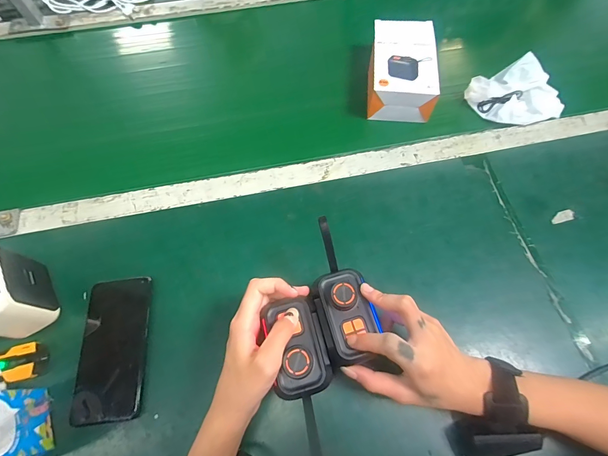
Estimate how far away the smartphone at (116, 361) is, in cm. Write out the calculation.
Edge pixels: (126, 279), (103, 424)
Physical size parallel to the image plane ≈ 16.9 cm
Apparent size = sqrt((126 - 103)^2 + (424 - 279)^2) = 147 px
Focal length ≈ 320 px
Distance = focal length * physical size / apparent size = 320 * 16.9 / 147 = 36.8 cm
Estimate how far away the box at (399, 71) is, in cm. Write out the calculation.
Edge pixels: (403, 20), (403, 122)
Physical size parallel to the image plane ≈ 16.8 cm
Apparent size = 122 - 20 = 102 px
Distance = focal length * physical size / apparent size = 320 * 16.8 / 102 = 52.7 cm
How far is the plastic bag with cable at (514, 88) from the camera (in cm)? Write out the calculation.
Edge pixels: (472, 109), (548, 74)
Physical size parallel to the image plane ≈ 13.4 cm
Apparent size = sqrt((548 - 472)^2 + (109 - 74)^2) = 84 px
Distance = focal length * physical size / apparent size = 320 * 13.4 / 84 = 51.0 cm
